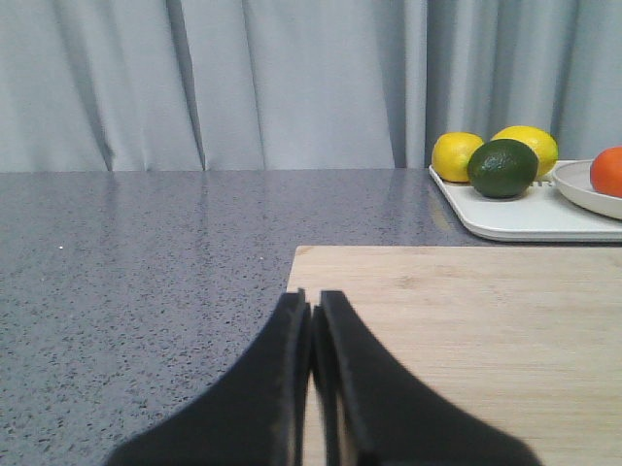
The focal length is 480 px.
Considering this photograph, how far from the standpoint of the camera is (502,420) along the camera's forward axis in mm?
203

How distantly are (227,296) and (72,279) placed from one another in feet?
0.435

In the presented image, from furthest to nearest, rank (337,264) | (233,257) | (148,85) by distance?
(148,85) → (233,257) → (337,264)

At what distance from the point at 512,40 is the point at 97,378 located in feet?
2.176

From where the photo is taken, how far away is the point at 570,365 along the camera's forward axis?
0.237m

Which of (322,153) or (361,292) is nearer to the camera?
(361,292)

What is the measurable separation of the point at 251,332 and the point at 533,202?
0.368m

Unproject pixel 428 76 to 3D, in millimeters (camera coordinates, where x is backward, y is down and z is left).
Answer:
(-673, -190, -163)

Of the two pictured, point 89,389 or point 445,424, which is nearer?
point 445,424

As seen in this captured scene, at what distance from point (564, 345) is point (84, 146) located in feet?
2.175

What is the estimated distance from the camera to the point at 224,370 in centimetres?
26.6

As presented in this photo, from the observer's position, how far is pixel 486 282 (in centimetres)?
31.9

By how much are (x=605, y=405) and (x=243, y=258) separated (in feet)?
0.897

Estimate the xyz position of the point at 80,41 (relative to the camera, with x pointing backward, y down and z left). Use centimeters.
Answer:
(-64.6, -22.9, 31.1)

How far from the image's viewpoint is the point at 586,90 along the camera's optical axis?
0.679 meters

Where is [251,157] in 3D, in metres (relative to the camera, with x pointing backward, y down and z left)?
(-0.699, -0.079, 0.089)

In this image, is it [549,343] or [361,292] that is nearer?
[549,343]

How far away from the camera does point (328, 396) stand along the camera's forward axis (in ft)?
0.316

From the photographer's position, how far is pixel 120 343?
0.292 meters

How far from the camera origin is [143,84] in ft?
2.170

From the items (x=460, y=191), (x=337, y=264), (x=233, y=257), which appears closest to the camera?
(x=337, y=264)

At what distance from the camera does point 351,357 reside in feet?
0.282

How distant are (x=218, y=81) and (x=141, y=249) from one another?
30.9 cm
